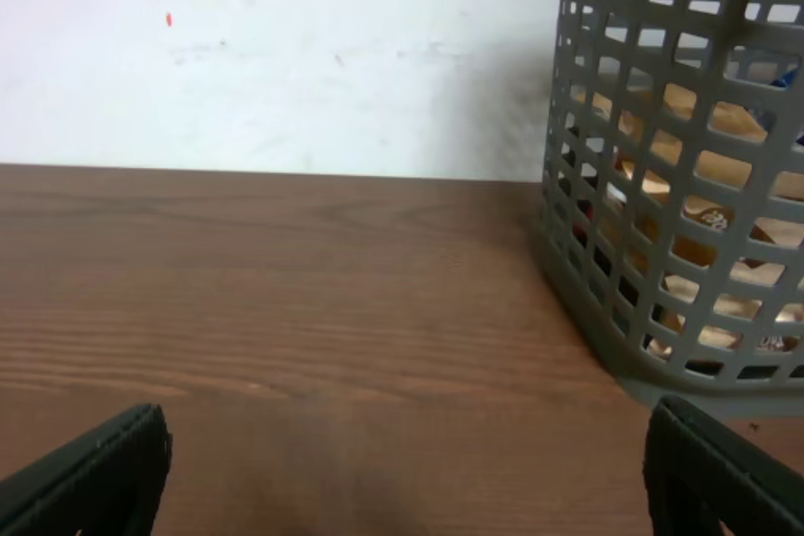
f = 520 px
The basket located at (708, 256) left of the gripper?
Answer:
no
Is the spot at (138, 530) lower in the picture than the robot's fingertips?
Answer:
Yes.
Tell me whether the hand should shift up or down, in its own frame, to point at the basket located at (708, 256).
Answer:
In the tool frame, the vertical direction toward the basket located at (708, 256) is down.
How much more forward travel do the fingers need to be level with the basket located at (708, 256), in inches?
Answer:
The basket located at (708, 256) lies ahead of the gripper tips, along the gripper axis, by 6.6 inches.
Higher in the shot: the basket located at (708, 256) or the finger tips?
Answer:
In the shot, the basket located at (708, 256) appears higher than the finger tips.
